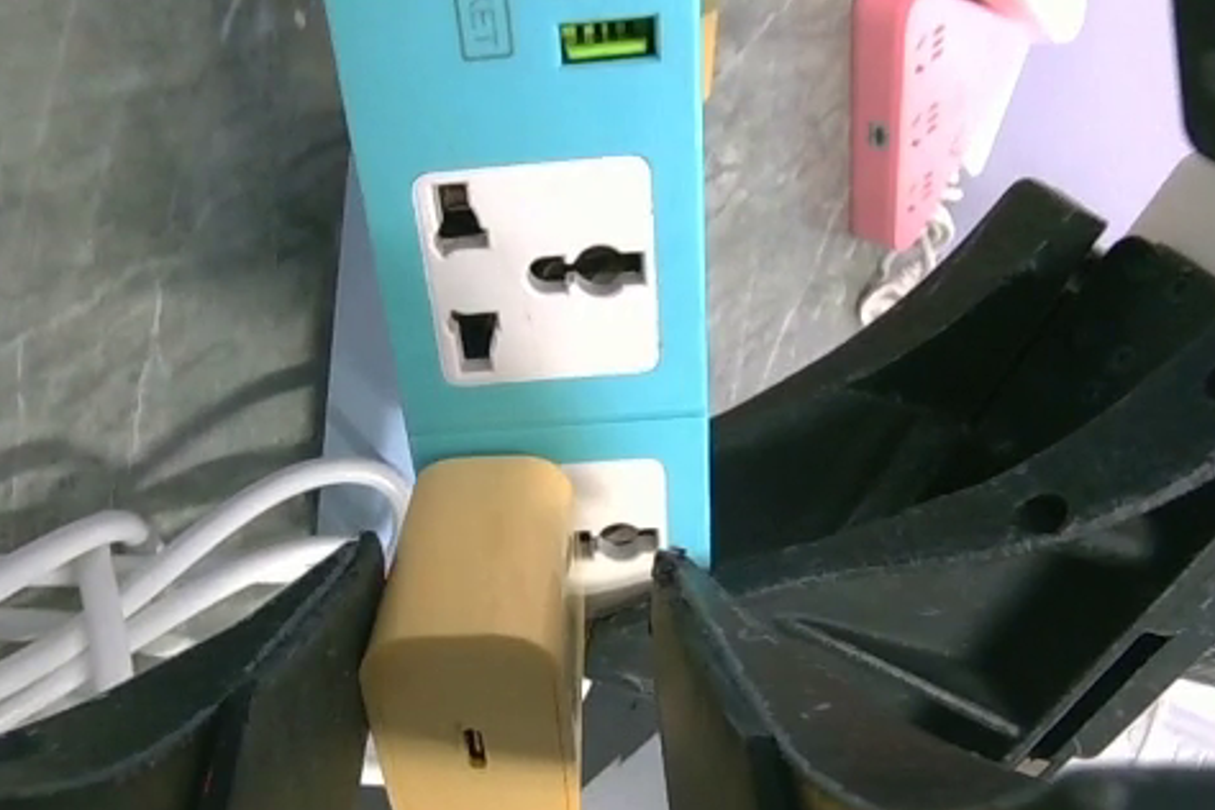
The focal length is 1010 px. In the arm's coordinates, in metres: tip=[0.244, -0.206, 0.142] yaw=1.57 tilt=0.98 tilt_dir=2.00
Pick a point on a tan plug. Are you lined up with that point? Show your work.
Tan plug: at (480, 662)
Spot straight below the gripper: (45, 344)
Gap right in the picture ~ -0.019 m, after correcting for the viewing angle (in raw pixels, the point is right of the landing spot)
Gap up in the picture ~ 0.001 m
Picture right, in the arm's axes = (cos(yaw), sin(yaw)) = (cos(1.57), sin(1.57)) = (0.001, 1.000)
Picture up, in the arm's axes = (-sin(yaw), cos(yaw)) = (-1.000, 0.001)
Move = gap right * picture right + gap up * picture up = -0.019 * (0.001, 1.000) + 0.001 * (-1.000, 0.001) = (-0.001, -0.019) m
New position = tip + move = (0.244, -0.206) + (-0.001, -0.019) = (0.243, -0.225) m
Length of the move = sqrt((-0.001)**2 + (-0.019)**2) = 0.019 m
Lined up (within 0.02 m)? 0.019 < 0.02, so yes
